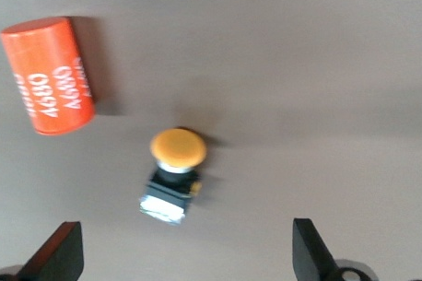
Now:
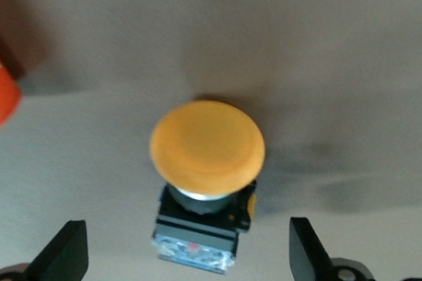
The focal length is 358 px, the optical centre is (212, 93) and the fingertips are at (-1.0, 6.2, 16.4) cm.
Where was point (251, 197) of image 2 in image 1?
[195, 182]
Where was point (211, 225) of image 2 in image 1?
[173, 189]
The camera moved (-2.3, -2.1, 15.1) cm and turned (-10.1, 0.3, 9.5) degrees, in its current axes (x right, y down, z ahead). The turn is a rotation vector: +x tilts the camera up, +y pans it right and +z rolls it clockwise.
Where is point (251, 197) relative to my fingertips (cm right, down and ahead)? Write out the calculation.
Same point in image 1: (195, 182)
Lens distortion: small
Without the rotation = (195, 182) rotated by (10.1, -0.3, -9.5) degrees = (203, 119)
Disparity in y = 119 − 197 = -78 px
Pixels from centre = 119 − 93 = 26 px
Depth = (focal length × move down − pixels from centre × move ahead) / disparity = (358 × (-2.1) − 26 × 15.1) / (-78) = (-751.8 − 392.6) / (-78) = -1144.4 / (-78) = 14.7 cm
Right of the camera = (x − centre x) × depth / focal length = (251 − 212) × 14.7 / 358 = 1.6 cm
Down from the camera = (y − centre y) × depth / focal length = (197 − 93) × 14.7 / 358 = 4.3 cm
Offset = (right, down, depth) − fingertips = (1.6, 4.3, 14.7) − (-1.0, 6.2, 16.4) = (2.6, -1.9, -1.7) cm
Is that point where the fingertips would close? no
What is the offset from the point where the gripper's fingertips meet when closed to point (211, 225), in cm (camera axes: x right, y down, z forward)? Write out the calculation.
Same point in image 1: (173, 189)
Lens distortion: small
Without the rotation = (173, 189) rotated by (10.1, -0.3, -9.5) degrees = (183, 129)
Disparity in y = 129 − 225 = -96 px
Pixels from centre = 129 − 93 = 36 px
Depth = (focal length × move down − pixels from centre × move ahead) / disparity = (358 × (-2.1) − 36 × 15.1) / (-96) = (-751.8 − 543.6) / (-96) = -1295.4 / (-96) = 13.5 cm
Right of the camera = (x − centre x) × depth / focal length = (211 − 212) × 13.5 / 358 = 0.0 cm
Down from the camera = (y − centre y) × depth / focal length = (225 − 93) × 13.5 / 358 = 5.0 cm
Offset = (right, down, depth) − fingertips = (0.0, 5.0, 13.5) − (-1.0, 6.2, 16.4) = (1.0, -1.2, -2.9) cm
Is that point where the fingertips would close? maybe
